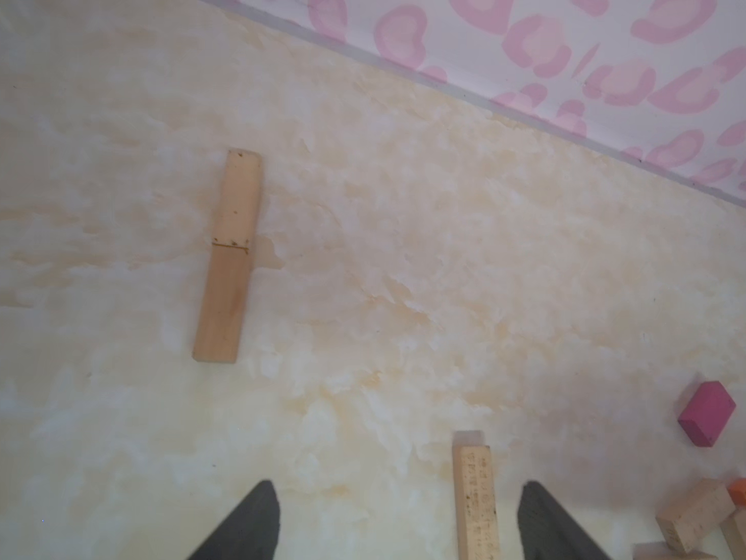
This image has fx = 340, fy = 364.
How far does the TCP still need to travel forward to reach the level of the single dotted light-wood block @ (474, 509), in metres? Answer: 0.093
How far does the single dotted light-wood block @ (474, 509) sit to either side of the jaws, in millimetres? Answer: 54 right
